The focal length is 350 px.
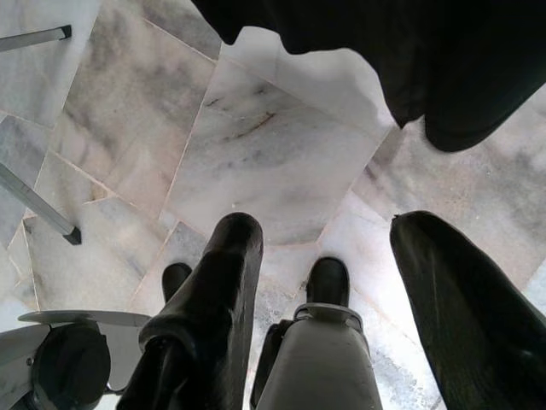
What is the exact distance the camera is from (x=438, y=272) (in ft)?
0.247

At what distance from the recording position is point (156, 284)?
0.685 m

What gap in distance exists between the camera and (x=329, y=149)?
2.060 feet

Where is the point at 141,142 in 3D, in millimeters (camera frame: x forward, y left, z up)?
(708, 274, 123)

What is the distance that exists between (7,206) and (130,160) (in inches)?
12.79

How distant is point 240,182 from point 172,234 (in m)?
0.172

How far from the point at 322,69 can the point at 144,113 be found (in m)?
0.370

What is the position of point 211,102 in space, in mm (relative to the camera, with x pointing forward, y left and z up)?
(681, 124, 196)

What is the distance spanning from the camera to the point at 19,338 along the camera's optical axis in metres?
0.281

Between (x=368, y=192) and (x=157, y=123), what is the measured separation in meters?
0.441

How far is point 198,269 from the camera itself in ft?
0.233

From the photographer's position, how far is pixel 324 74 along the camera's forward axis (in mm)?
635

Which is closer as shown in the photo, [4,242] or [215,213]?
[215,213]

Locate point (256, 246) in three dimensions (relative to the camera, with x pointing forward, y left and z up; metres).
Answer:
(0.092, 0.005, -0.012)

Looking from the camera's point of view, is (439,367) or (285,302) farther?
(285,302)

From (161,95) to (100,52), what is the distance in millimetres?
182

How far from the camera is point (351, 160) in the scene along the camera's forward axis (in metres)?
0.619

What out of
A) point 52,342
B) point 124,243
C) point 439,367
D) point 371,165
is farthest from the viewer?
point 124,243

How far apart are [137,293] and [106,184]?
237mm

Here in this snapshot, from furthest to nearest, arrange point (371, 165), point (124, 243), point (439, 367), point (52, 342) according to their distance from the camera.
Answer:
1. point (124, 243)
2. point (371, 165)
3. point (52, 342)
4. point (439, 367)

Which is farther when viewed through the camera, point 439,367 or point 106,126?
point 106,126

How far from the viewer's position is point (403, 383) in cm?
58.8

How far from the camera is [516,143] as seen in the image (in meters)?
0.574
